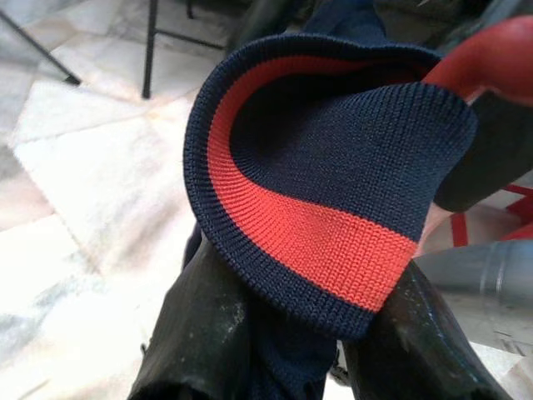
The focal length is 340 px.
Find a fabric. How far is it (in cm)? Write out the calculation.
Pixel: (321, 147)
Endpoints: (205, 83), (425, 215)
Size in the image = √((425 - 205)² + (215 - 83)²) = 257 px
True size ≈ 4.7 cm
Distance = focal length · true size / size in the image = 340 · 4.7 / 257 = 6.2 cm
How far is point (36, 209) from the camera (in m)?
0.73
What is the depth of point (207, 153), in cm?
6.5
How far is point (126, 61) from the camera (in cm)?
97.2
